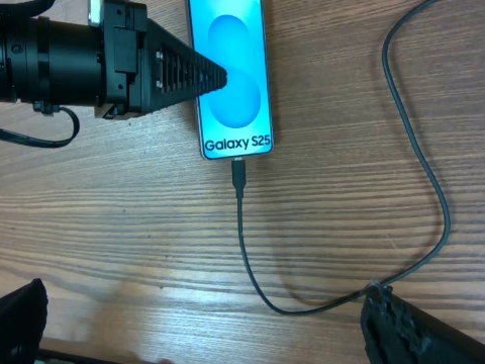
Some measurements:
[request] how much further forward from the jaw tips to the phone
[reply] Approximately 241 mm.
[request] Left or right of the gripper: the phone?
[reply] Right.
